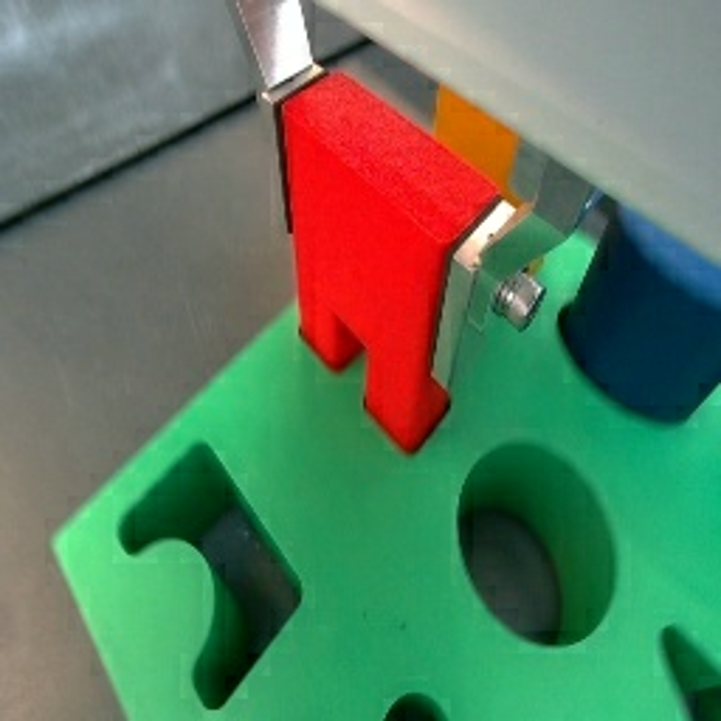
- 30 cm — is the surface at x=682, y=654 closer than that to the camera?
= yes
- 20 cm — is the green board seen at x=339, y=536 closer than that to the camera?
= yes
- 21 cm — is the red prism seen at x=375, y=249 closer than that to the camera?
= yes
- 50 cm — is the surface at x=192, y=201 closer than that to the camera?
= yes
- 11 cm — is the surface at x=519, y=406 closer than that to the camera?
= no
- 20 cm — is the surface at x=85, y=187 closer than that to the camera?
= no
